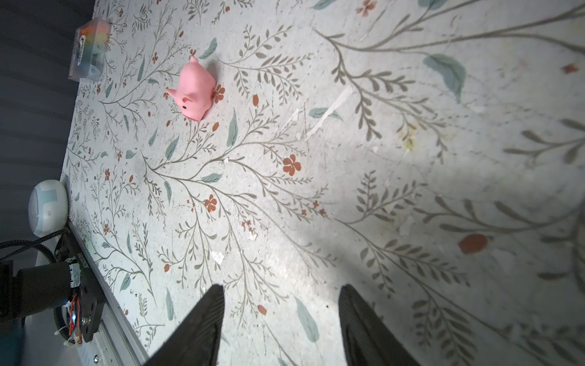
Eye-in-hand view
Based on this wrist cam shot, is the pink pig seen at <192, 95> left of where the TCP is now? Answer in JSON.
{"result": true}
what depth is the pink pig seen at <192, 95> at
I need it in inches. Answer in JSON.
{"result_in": 7.0}
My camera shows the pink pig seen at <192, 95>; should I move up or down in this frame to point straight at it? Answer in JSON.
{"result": "up"}
